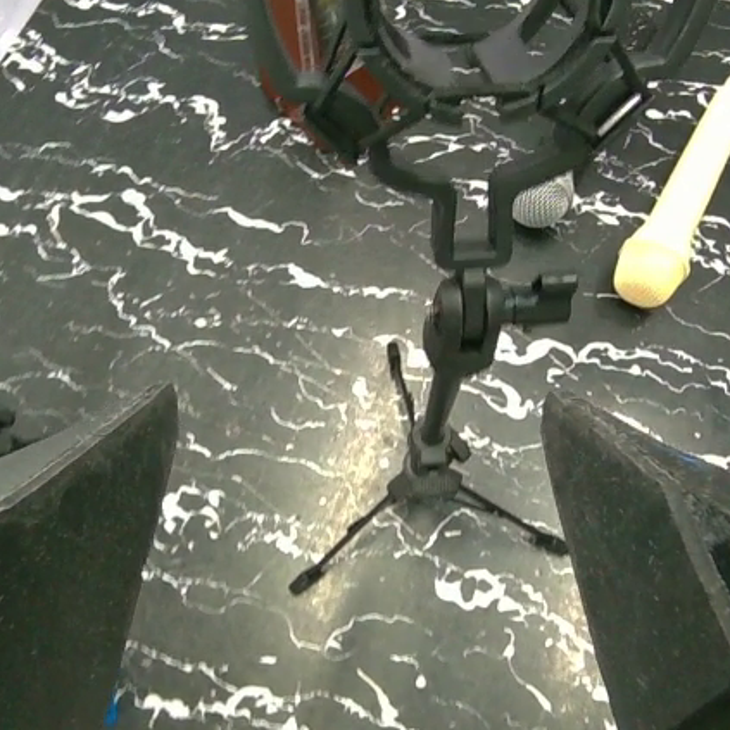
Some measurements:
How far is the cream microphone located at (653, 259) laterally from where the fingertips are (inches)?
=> 7.9 inches to the right
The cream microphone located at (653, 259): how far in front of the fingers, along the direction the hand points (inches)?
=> 10.0 inches
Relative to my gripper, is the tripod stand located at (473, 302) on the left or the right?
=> right
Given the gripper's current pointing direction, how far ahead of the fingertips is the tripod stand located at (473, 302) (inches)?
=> 1.2 inches
